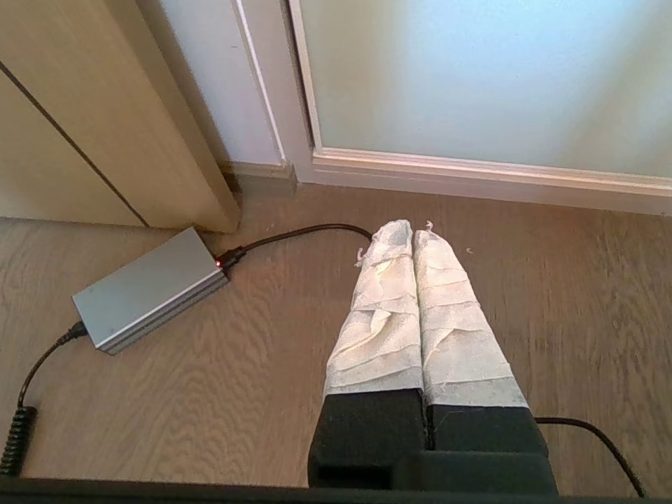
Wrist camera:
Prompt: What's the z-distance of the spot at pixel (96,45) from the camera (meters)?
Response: 0.460

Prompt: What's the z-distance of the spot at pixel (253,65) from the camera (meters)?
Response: 0.604

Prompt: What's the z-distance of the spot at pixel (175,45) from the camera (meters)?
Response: 0.584

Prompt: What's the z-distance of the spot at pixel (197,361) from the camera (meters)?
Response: 0.731

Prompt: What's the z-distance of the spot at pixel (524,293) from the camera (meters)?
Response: 0.736

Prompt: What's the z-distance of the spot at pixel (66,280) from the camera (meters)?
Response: 0.811

